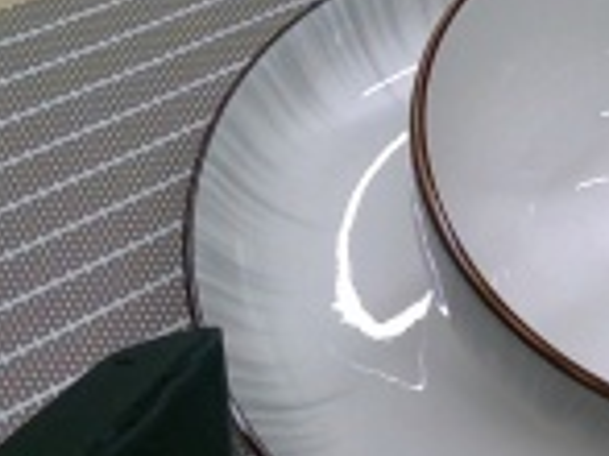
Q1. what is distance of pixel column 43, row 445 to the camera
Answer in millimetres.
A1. Roughly 78 millimetres.

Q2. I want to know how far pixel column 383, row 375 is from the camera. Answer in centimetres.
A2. Roughly 20.7 centimetres.

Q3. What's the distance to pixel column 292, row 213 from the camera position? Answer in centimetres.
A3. 22.6 centimetres from the camera.

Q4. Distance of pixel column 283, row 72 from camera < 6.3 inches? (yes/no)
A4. no

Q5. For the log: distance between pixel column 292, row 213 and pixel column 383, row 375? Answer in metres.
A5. It's about 0.046 metres.

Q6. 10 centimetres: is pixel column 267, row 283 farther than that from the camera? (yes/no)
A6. yes

